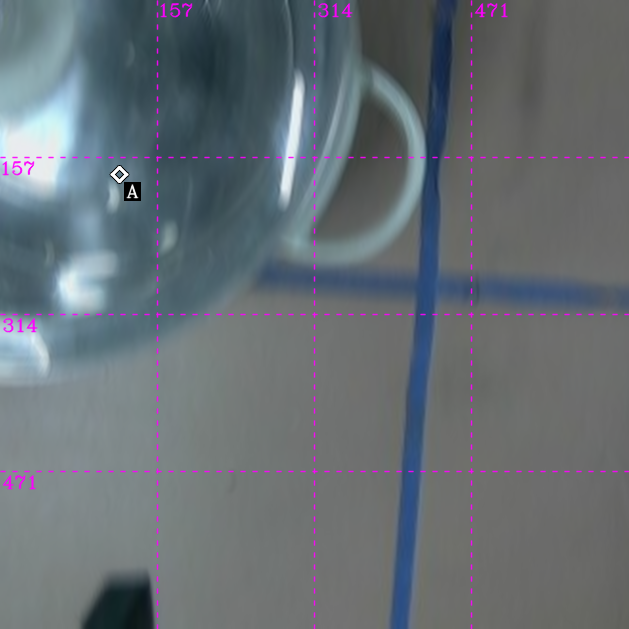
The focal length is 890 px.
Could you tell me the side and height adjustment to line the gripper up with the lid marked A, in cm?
Lining the jaws up with the lid marked A requires a translation of 11.6 cm left and 7.4 cm up.
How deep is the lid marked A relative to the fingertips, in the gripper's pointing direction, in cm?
For the fingertips to be even with the lid marked A, the arm must advance 24.3 cm.
